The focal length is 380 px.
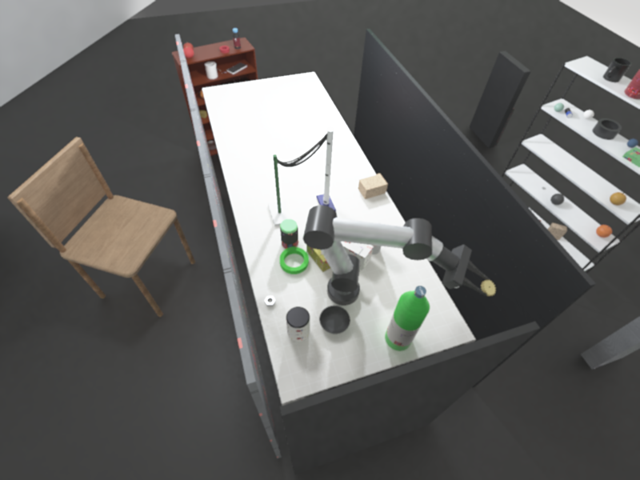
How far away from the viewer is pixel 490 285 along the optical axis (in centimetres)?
119.3

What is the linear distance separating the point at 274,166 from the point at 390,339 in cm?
70.7

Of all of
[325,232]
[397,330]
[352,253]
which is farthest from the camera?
[352,253]

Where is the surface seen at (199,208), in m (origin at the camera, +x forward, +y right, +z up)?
(2.665, -0.851, 0.223)

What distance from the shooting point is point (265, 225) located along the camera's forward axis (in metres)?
1.517

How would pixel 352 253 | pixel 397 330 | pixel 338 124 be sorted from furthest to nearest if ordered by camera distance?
pixel 338 124, pixel 352 253, pixel 397 330

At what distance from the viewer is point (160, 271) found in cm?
233.7

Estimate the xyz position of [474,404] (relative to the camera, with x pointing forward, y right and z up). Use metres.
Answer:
(1.909, 0.780, -0.833)

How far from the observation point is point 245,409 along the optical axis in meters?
1.865

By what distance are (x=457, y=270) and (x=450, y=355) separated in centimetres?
30.5

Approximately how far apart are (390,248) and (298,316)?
500 mm

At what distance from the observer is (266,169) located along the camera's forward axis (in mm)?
1719

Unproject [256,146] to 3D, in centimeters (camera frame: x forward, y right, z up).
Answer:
(181.4, -30.6, 44.8)

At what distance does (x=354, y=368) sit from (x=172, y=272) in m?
1.559

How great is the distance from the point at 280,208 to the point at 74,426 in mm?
1459

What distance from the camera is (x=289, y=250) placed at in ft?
4.637

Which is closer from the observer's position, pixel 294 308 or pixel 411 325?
pixel 411 325

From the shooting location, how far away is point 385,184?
1.599 metres

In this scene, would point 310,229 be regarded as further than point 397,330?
No

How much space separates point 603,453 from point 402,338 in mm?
1464

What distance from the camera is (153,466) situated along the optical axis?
170.5 centimetres

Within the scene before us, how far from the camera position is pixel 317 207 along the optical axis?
106.9 centimetres
